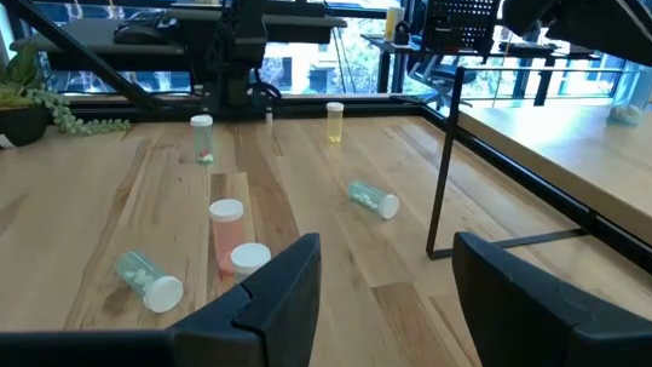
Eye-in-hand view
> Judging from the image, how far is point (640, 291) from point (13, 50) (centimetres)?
Roughly 81.5 cm in a straight line.
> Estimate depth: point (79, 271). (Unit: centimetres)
Its depth is about 34.1 cm.
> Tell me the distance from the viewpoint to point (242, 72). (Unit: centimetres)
Roughly 69.6 cm from the viewpoint.
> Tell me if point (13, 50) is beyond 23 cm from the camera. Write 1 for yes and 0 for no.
1
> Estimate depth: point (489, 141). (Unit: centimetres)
Its depth is about 27.2 cm.
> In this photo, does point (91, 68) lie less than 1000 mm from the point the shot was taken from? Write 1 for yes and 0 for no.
1
